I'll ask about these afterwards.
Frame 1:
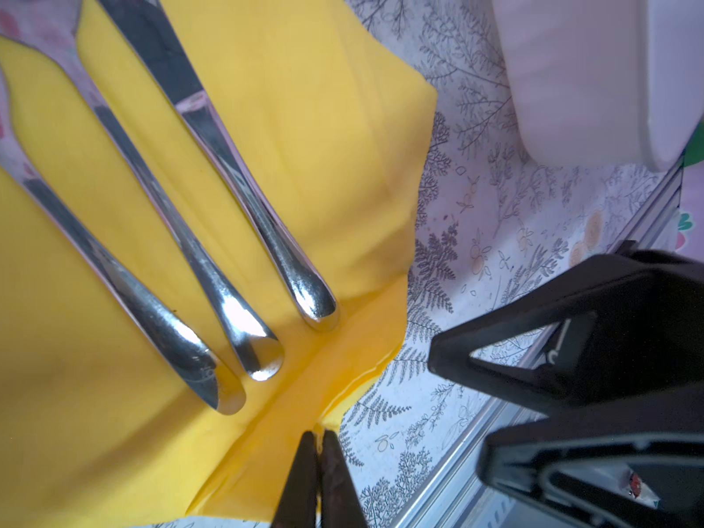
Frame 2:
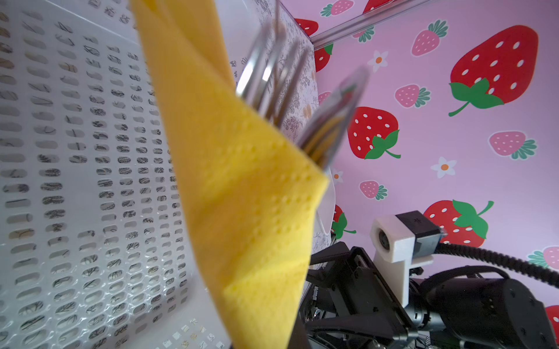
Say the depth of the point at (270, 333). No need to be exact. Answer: 6 cm.
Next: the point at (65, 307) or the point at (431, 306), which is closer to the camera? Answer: The point at (65, 307).
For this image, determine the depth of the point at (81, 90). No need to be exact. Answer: 16 cm.
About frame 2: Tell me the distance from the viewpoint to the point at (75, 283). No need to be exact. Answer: 16 cm.
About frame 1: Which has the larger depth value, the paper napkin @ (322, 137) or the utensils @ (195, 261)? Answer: The paper napkin.
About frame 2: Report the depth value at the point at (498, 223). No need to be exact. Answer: 58 cm.
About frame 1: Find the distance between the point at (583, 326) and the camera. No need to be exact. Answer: 12 cm.
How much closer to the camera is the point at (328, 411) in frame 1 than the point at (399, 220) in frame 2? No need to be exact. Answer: 8 cm.
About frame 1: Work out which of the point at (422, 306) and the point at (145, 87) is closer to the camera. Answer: The point at (145, 87).
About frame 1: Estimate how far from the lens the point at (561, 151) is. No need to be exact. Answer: 20 cm.
